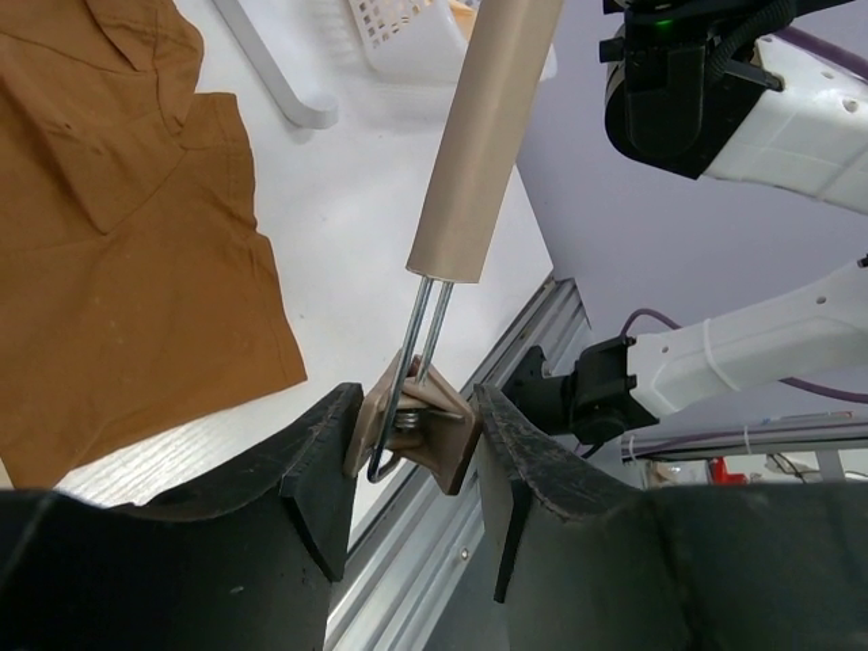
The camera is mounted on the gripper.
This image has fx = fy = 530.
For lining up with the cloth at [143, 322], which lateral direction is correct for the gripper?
Left.

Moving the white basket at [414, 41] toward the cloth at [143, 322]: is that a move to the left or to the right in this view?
Left.

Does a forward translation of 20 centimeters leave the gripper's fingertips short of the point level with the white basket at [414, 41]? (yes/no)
Yes.

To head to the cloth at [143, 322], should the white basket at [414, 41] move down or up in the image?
Down.

